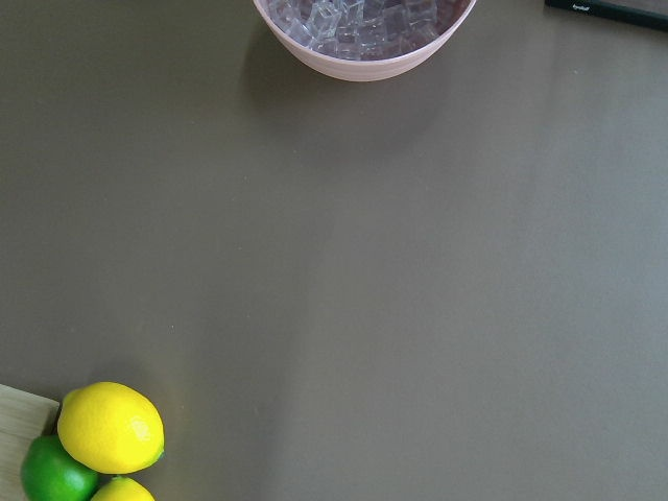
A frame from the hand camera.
Query: Please report the distance between the lens and the spot at pixel (532, 319). Report lengths in m. Number only.
Result: 0.440
Query: The spot at pixel (28, 238) — depth? Report lengths in m. Number only.
Result: 0.459
Query: What is the distance between the camera and the spot at pixel (288, 272)? Report lengths in m. Number only.
Result: 0.450
Query: Say how far the spot at pixel (517, 391) is from the spot at pixel (28, 238). Report lengths in m. Number only.
Result: 0.476
Query: What's the range from the camera to the spot at pixel (3, 443)? Report lengths in m. Number only.
Result: 0.427
Query: How far are the spot at pixel (516, 122) and the spot at pixel (288, 272) from each other? Report lengths in m. Number only.
Result: 0.262
Query: Estimate how far from the lens the spot at pixel (517, 391) is. Report lengths in m. Number only.
Result: 0.431
Query: Between the spot at pixel (3, 443) and the spot at pixel (455, 452), what's the distance? Report lengths in m. Number only.
Result: 0.401
